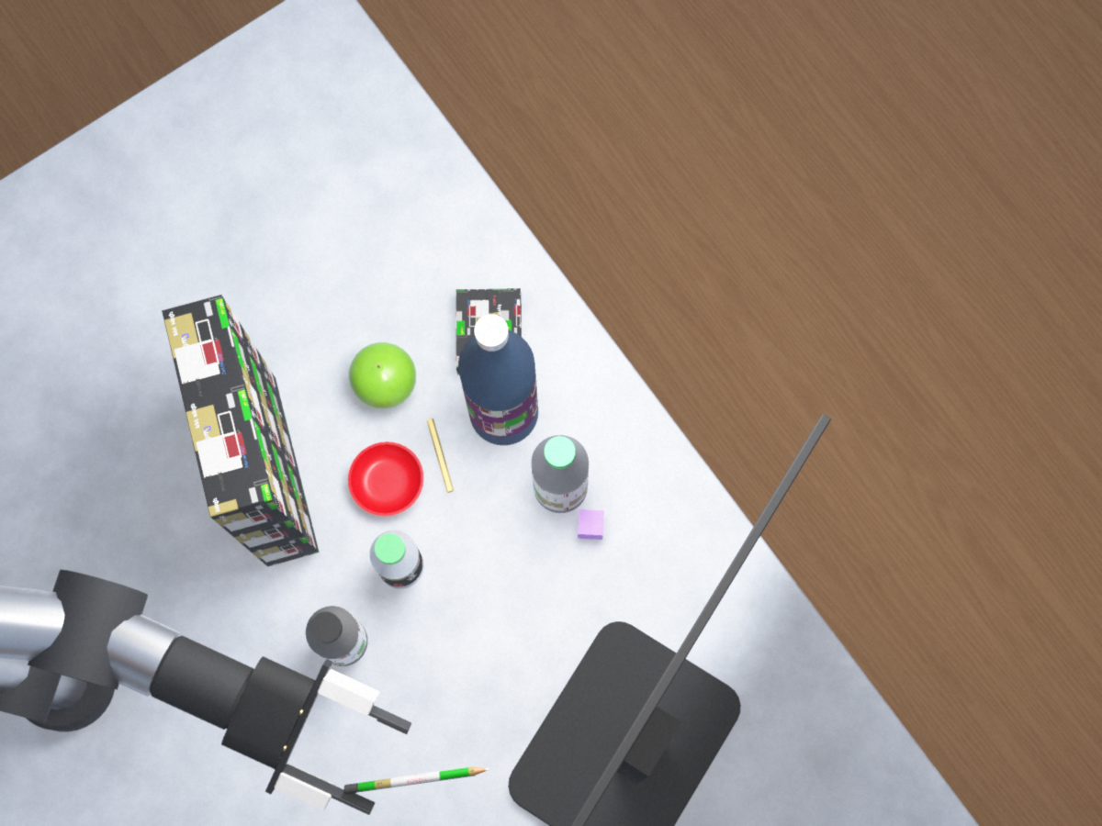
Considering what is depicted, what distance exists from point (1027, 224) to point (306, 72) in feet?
4.368

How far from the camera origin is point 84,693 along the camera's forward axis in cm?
167.5

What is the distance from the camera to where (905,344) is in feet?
8.618

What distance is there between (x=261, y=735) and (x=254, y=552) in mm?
328

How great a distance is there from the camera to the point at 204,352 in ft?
4.913

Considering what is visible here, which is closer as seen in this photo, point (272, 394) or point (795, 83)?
point (272, 394)

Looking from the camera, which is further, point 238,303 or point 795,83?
point 795,83

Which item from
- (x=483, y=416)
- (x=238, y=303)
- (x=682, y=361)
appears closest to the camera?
(x=483, y=416)

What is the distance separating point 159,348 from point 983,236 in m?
1.454

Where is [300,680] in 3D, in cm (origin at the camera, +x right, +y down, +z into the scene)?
(-20.9, 22.4, 136.1)

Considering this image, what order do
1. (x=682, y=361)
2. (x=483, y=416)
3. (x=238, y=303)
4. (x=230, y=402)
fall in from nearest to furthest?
1. (x=230, y=402)
2. (x=483, y=416)
3. (x=238, y=303)
4. (x=682, y=361)

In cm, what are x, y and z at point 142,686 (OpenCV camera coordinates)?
(-33.9, 22.7, 135.0)

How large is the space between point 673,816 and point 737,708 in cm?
12.9

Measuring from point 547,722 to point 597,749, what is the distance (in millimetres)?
58

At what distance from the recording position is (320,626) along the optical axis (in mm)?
1594

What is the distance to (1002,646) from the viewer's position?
2505 mm

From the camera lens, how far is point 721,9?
2778 millimetres

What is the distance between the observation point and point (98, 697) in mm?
1673

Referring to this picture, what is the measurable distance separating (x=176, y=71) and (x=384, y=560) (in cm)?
66.0

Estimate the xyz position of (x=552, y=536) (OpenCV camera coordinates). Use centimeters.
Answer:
(0.1, 13.3, 174.5)

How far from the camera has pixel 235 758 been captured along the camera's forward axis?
169.1 cm

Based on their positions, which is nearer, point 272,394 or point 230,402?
point 230,402

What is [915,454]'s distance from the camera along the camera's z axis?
258.1cm
